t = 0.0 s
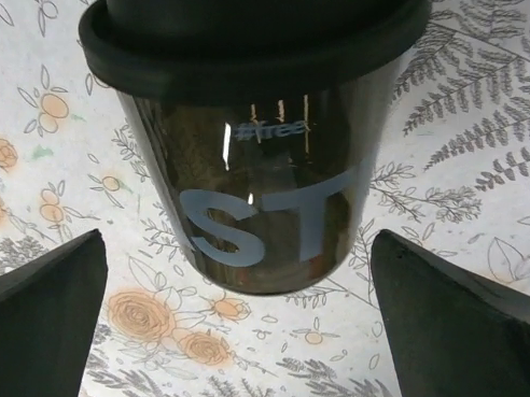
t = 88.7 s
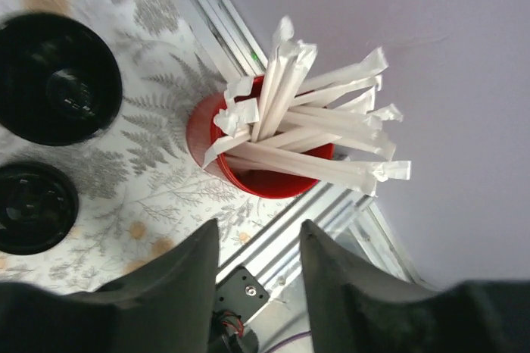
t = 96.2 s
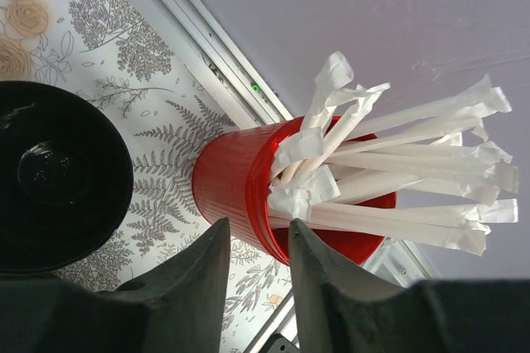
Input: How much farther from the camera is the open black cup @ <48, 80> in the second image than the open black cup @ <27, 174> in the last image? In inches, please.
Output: 2.8 inches
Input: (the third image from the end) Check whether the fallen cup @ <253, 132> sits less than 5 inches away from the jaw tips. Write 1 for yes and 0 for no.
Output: 1
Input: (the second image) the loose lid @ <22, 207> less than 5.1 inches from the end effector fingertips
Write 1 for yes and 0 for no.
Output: 0
